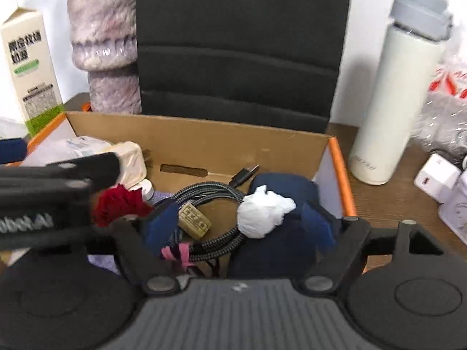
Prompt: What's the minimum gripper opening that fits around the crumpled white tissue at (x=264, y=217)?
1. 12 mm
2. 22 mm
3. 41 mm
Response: 3

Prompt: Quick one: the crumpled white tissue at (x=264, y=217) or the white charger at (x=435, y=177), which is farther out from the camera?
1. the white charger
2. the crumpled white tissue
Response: 1

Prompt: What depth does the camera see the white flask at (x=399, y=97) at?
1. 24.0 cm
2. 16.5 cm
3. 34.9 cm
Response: 1

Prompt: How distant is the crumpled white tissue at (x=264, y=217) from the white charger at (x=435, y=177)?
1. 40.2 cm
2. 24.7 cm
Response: 2

